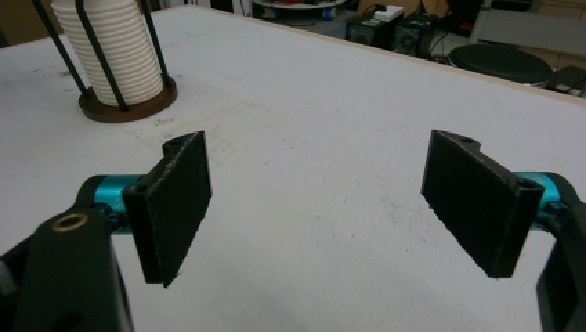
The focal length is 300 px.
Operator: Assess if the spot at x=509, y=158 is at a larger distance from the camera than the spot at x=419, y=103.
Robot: no
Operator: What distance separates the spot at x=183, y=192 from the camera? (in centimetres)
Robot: 8.9
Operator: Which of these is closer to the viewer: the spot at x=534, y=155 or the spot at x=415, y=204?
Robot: spot at x=415, y=204
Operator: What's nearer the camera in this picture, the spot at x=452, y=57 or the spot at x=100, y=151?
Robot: spot at x=100, y=151
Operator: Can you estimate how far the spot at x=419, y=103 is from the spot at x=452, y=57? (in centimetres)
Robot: 79.5
